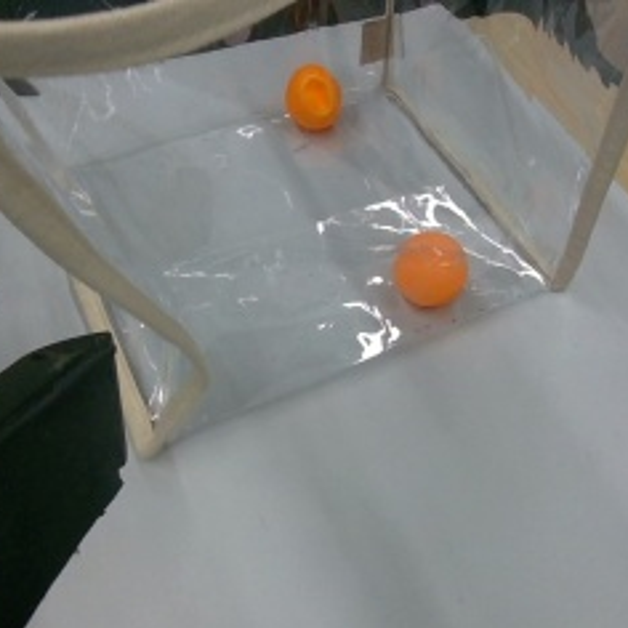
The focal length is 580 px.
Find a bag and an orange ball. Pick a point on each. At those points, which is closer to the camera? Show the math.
Bag: at (227, 216), depth ≈ 34.8 cm
Orange ball: at (429, 264), depth ≈ 30.1 cm
Comparison: 30.1 < 34.8
Answer: orange ball
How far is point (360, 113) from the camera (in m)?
0.409
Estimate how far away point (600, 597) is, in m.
0.248
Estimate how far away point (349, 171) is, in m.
0.377
